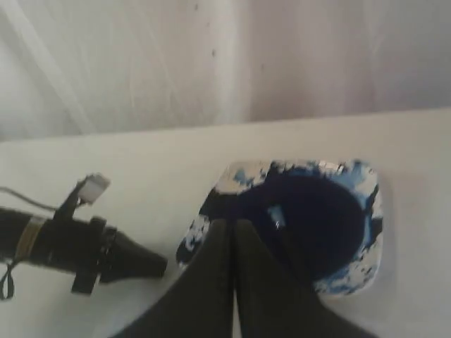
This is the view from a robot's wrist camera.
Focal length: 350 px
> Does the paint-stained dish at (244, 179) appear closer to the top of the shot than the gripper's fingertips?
Yes.
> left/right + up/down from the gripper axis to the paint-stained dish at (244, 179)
36 millimetres to the right, 156 millimetres down.
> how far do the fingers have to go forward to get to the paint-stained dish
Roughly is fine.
401 millimetres.
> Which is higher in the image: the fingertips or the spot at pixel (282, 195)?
The spot at pixel (282, 195).
